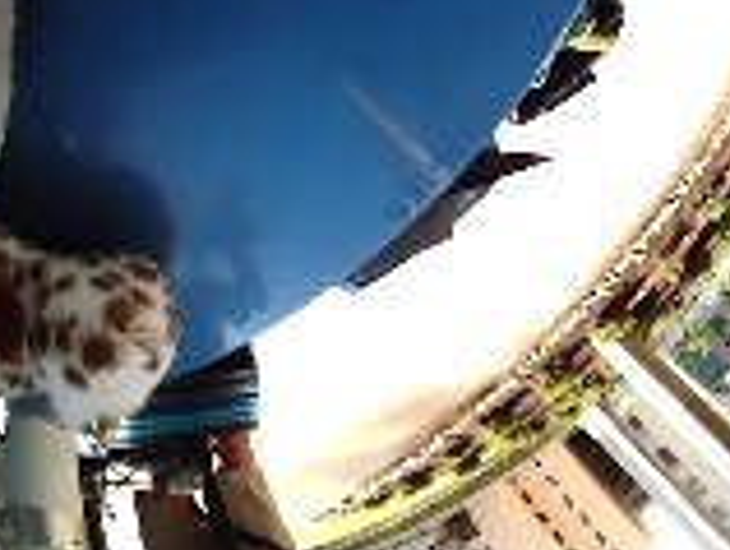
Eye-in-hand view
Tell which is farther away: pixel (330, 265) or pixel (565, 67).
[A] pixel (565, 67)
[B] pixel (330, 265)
[A]
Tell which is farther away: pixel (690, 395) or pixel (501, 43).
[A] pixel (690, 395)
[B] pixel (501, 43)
[A]
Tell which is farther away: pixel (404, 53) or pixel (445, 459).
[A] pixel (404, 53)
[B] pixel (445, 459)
[B]
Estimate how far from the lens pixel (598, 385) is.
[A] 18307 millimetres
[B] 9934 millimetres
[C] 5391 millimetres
[C]
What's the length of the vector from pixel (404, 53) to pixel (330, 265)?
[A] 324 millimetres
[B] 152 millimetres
[B]
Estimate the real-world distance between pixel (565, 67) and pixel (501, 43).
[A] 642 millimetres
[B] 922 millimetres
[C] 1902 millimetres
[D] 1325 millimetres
[B]
